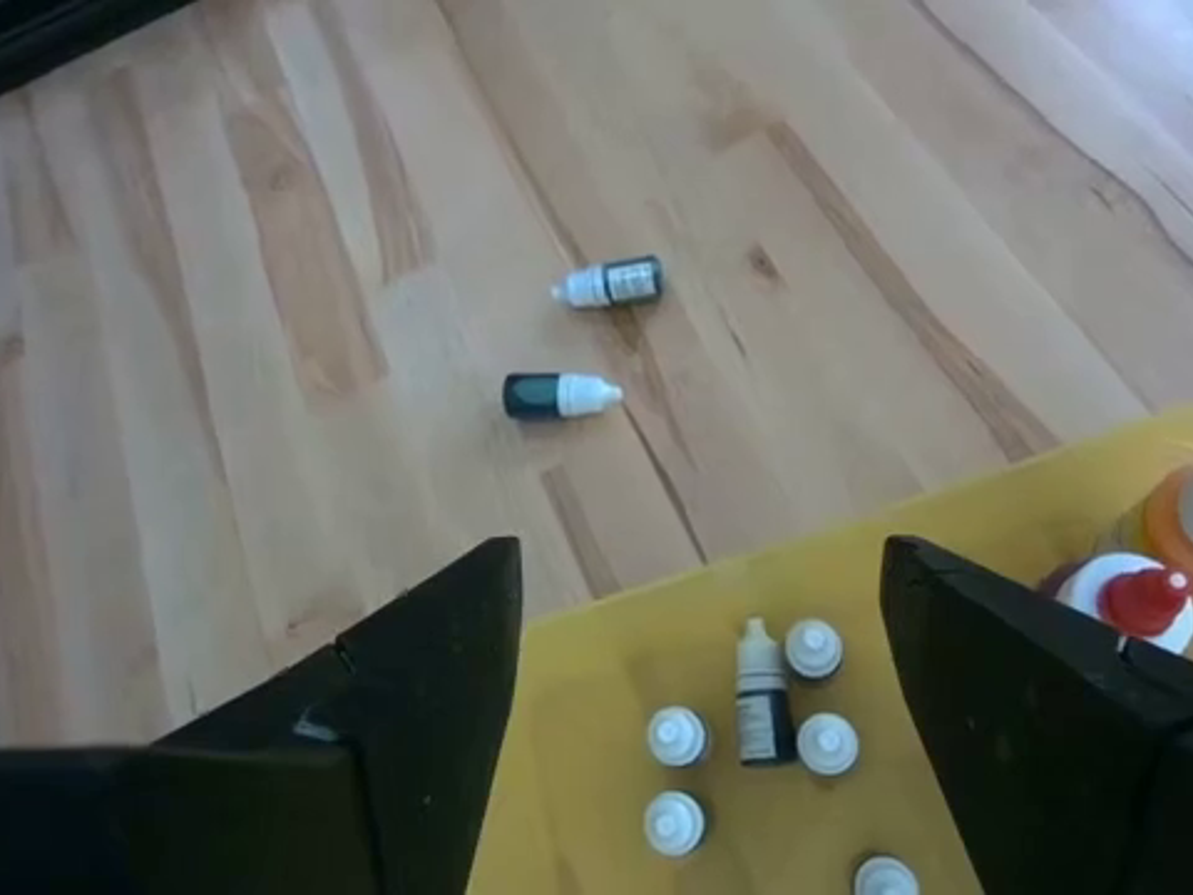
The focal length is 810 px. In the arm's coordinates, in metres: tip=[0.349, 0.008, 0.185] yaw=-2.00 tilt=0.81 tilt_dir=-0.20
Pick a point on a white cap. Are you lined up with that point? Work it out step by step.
White cap: pixel (677, 821)
Where the gripper would land if it went straight down: (805, 721)
Gap right in the picture: about -0.036 m
Gap up in the picture: about -0.032 m
Picture right, in the arm's axes = (cos(yaw), sin(yaw)) = (cos(-2.00), sin(-2.00)) = (-0.416, -0.909)
Picture up, in the arm's axes = (-sin(yaw), cos(yaw)) = (0.909, -0.416)
Move = gap right * picture right + gap up * picture up = -0.036 * (-0.416, -0.909) + (-0.032) * (0.909, -0.416) = (-0.014, 0.046) m
Goal = tip + move = (0.349, 0.008) + (-0.014, 0.046) = (0.335, 0.054) m
Distance to move = sqrt((-0.014)^2 + 0.046^2) = 0.048 m
Lined up (within 0.02 m)? 0.048 >= 0.02, so no
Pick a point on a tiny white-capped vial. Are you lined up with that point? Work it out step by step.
Tiny white-capped vial: pixel (677, 729)
Where the gripper would land if it went straight down: (805, 721)
Gap right in the picture: about -0.037 m
Gap up in the picture: about -0.006 m
Picture right, in the arm's axes = (cos(yaw), sin(yaw)) = (cos(-2.00), sin(-2.00)) = (-0.416, -0.909)
Picture up, in the arm's axes = (-sin(yaw), cos(yaw)) = (0.909, -0.416)
Move = gap right * picture right + gap up * picture up = -0.037 * (-0.416, -0.909) + (-0.006) * (0.909, -0.416) = (0.010, 0.036) m
Goal = tip + move = (0.349, 0.008) + (0.010, 0.036) = (0.359, 0.044) m
Distance to move = sqrt(0.010^2 + 0.036^2) = 0.037 m
Lined up (within 0.02 m)? 0.037 >= 0.02, so no
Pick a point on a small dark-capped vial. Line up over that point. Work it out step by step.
Small dark-capped vial: pixel (610, 284)
Where the gripper would land if it went straight down: (805, 721)
Gap right in the picture: about -0.067 m
Gap up in the picture: about 0.177 m
Picture right, in the arm's axes = (cos(yaw), sin(yaw)) = (cos(-2.00), sin(-2.00)) = (-0.416, -0.909)
Picture up, in the arm's axes = (-sin(yaw), cos(yaw)) = (0.909, -0.416)
Move = gap right * picture right + gap up * picture up = -0.067 * (-0.416, -0.909) + 0.177 * (0.909, -0.416) = (0.189, -0.013) m
Goal = tip + move = (0.349, 0.008) + (0.189, -0.013) = (0.538, -0.005) m
Distance to move = sqrt(0.189^2 + (-0.013)^2) = 0.189 m
Already lined up (within 0.02 m)? 0.189 >= 0.02, so no
